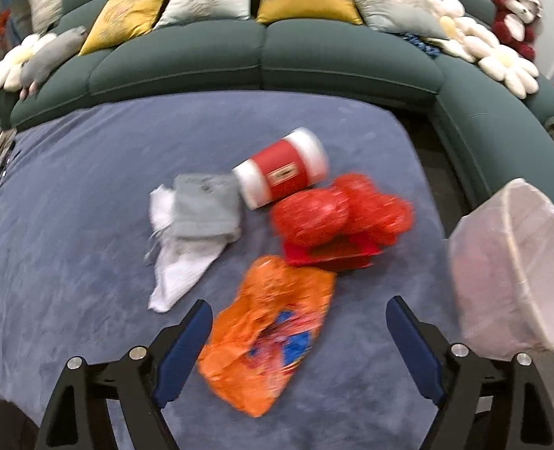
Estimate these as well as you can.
Question: What is the true 3D distance from the spot at pixel 307,399 to the spot at pixel 212,137 (cm)?
Answer: 34.9 cm.

Question: Of the spot at pixel 401,39 and the spot at pixel 311,344, which one is farther from the camera?
Answer: The spot at pixel 401,39.

Question: which is nearer, the spot at pixel 134,237 or the spot at pixel 369,374
Answer: The spot at pixel 369,374.

Question: What's the camera's distance to the spot at pixel 503,232 (cm)?
Answer: 17.7 cm.

Question: Can you measure the spot at pixel 503,232 to the spot at pixel 369,374 (cm)?
Answer: 19.6 cm.

Question: What's the distance to the spot at pixel 212,137 from the camera position (cm)?
Answer: 34.7 cm.

Question: Roughly how far is the spot at pixel 311,344 from the spot at pixel 401,39 in the actual scene (cm)?
Answer: 115.1 cm.

